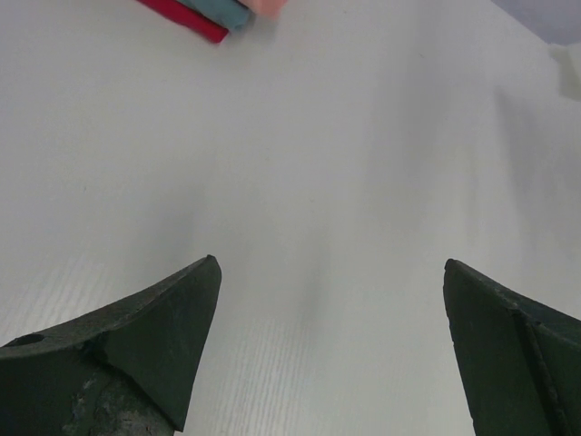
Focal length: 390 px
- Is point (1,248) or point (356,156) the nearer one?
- Point (1,248)
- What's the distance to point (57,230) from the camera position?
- Approximately 279mm
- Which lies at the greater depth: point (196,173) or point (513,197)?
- Point (513,197)
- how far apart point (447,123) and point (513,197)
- Approximately 130mm
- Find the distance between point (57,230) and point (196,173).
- Approximately 102mm
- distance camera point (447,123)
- Approximately 450mm
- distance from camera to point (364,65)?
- Approximately 422mm
